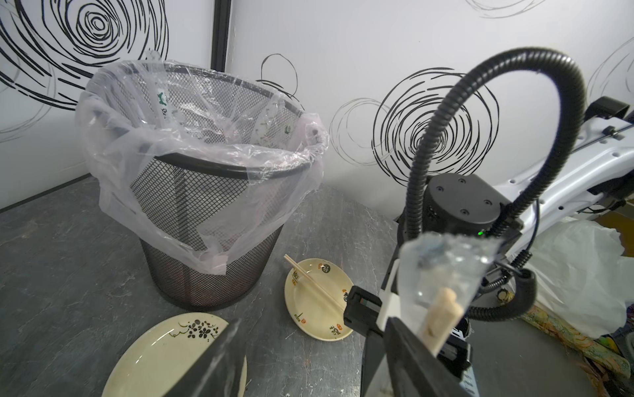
Compared with the spot at (158, 235), is the spot at (207, 321) farther from the camera?
Yes
please estimate depth for the small cream plate at (309, 320)
38.9cm
Let me know the depth of the spot at (472, 115).
57.9cm
Which would the camera see as farther away: the spot at (282, 324) or the spot at (345, 262)?
The spot at (345, 262)
Does the gap between the lens and the spot at (69, 321) exceed 70cm?
No
